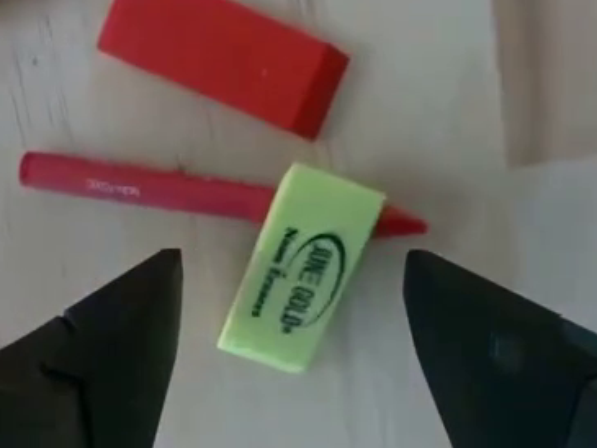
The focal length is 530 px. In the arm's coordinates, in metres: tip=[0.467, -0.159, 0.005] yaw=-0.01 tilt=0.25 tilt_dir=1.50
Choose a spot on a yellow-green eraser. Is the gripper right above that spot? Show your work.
Yellow-green eraser: at (300, 265)
Spot straight below the gripper: (304, 277)
Offset right in the image ≈ -0.001 m
Offset up in the image ≈ 0.002 m
Image right, in the arm's axes = (cos(yaw), sin(yaw)) = (cos(-0.01), sin(-0.01)) = (1.000, -0.010)
Image up, in the arm's axes = (-sin(yaw), cos(yaw)) = (0.010, 1.000)
Move = offset right × image right + offset up × image up = -0.001 × (1.000, -0.010) + 0.002 × (0.010, 1.000) = (-0.001, 0.002) m
New position = tip + move = (0.467, -0.159) + (-0.001, 0.002) = (0.466, -0.157) m
Length of the move = √((-0.001)² + 0.002²) = 0.002 m
Lined up (within 0.02 m)? 0.002 < 0.02, so yes
